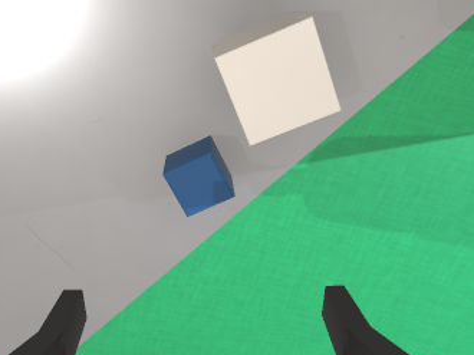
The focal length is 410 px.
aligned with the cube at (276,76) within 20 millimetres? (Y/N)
N
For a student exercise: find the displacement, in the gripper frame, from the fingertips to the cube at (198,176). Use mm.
left: 2 millimetres, up: 0 millimetres, forward: 83 millimetres
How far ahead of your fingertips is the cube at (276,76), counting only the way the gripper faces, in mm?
around 70 millimetres
